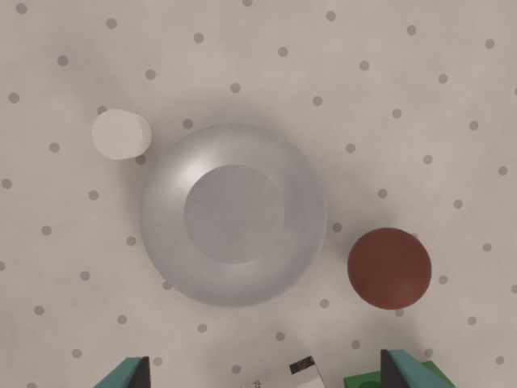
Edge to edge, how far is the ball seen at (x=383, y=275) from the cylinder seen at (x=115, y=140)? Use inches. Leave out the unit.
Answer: 6.8
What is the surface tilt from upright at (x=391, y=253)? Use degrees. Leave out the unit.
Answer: 52
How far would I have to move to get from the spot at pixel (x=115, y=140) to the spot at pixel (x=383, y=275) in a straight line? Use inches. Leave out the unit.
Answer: 8.2
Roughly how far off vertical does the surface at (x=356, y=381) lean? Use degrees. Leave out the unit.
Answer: 1
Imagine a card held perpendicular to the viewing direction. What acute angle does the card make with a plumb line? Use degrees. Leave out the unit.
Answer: 82
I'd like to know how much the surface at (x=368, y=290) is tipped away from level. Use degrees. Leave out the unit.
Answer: 52
